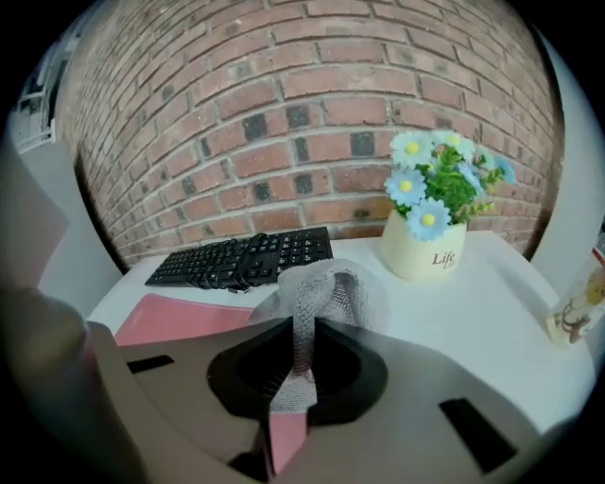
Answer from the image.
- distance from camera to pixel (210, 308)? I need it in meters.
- 0.177 meters
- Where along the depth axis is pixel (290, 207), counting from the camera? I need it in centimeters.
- 27.8 centimeters
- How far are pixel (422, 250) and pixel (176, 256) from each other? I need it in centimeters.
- 49.8 centimeters
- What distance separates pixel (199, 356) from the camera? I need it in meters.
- 0.043 meters
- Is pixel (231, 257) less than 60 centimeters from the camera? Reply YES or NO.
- YES
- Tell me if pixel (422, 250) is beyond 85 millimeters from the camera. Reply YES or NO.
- YES
